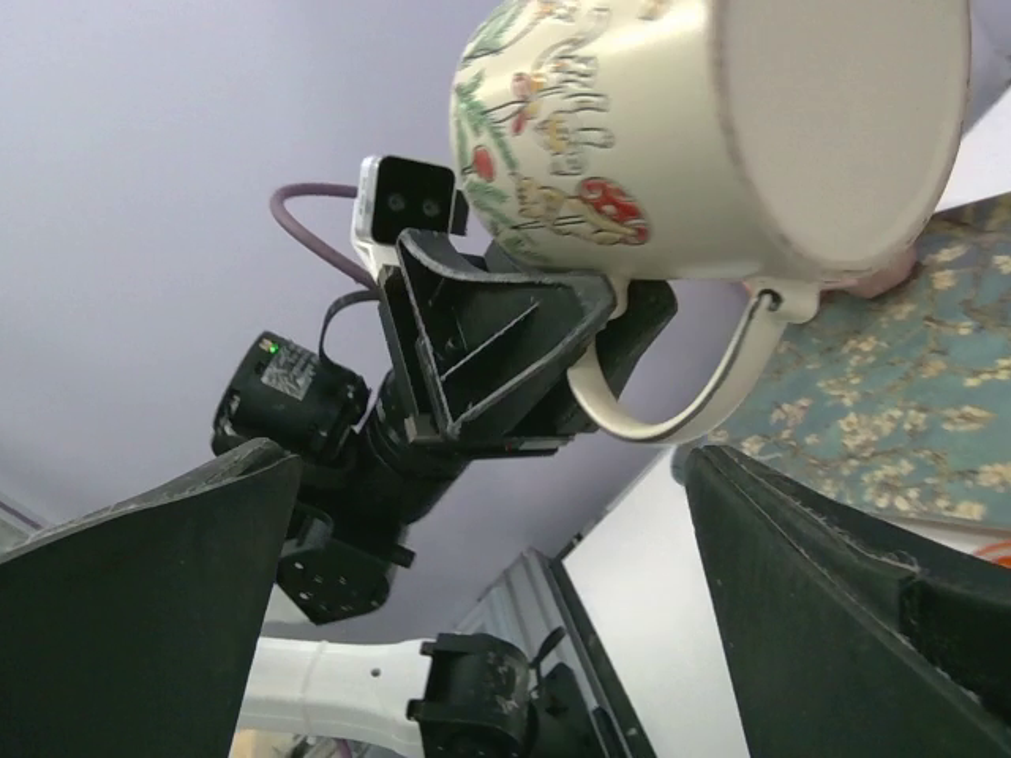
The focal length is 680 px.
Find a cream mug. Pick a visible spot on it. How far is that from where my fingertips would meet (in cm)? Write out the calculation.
Where the fingertips would meet: at (488, 459), depth ≈ 14.9 cm
Cream mug: at (699, 138), depth ≈ 14.3 cm
Forward = object depth - fingertip depth = 14.3 - 14.9 = -0.6 cm
Right of the fingertips ≈ 4.4 cm
Down from the fingertips ≈ -6.8 cm
Total distance = √(forward² + right² + down²) = √((-0.6)² + 4.4² + (-6.8)²) = 8.1 cm
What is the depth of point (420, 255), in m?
0.281
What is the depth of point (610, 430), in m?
0.211
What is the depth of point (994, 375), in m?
0.460
